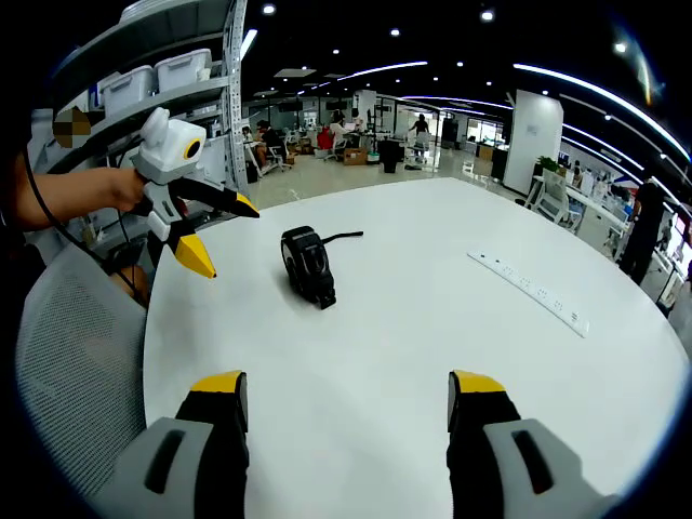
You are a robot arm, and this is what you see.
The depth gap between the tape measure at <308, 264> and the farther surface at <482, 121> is 4.12m.
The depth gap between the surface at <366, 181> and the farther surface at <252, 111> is 1.21m.
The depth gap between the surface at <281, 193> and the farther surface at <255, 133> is 1.22m.
